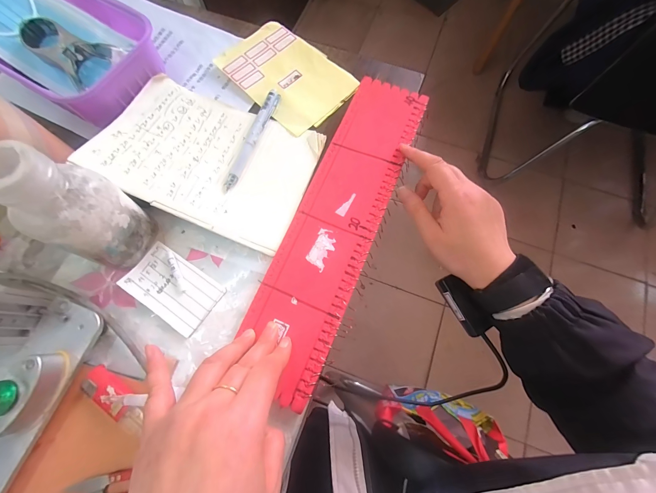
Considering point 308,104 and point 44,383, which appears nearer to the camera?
point 44,383

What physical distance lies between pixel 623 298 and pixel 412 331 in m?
0.72

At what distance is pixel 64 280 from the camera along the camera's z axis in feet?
0.94

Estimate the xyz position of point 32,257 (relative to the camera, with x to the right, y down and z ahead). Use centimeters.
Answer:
(-29.9, 1.1, 29.4)

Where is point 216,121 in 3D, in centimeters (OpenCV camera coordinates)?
(-12.6, -14.2, 32.9)

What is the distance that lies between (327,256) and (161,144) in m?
0.21

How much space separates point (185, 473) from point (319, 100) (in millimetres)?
354

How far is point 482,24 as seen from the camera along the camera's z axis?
1178 mm

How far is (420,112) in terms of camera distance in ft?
1.07

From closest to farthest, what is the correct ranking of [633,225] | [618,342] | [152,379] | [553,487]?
[553,487] < [152,379] < [618,342] < [633,225]

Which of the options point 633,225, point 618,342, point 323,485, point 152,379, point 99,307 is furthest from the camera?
point 633,225

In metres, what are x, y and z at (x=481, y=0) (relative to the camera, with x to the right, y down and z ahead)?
(0.642, -1.026, 1.214)

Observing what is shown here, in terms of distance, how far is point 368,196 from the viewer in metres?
0.30

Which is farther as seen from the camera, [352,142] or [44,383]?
[352,142]

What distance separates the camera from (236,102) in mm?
341

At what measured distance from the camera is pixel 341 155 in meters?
0.31

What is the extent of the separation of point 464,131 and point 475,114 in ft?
0.27

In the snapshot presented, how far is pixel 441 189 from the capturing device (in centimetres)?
27.7

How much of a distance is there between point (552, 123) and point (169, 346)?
53.32 inches

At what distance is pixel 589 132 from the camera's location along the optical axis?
49.77 inches

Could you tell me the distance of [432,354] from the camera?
0.91m

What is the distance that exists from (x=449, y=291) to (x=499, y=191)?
0.84m
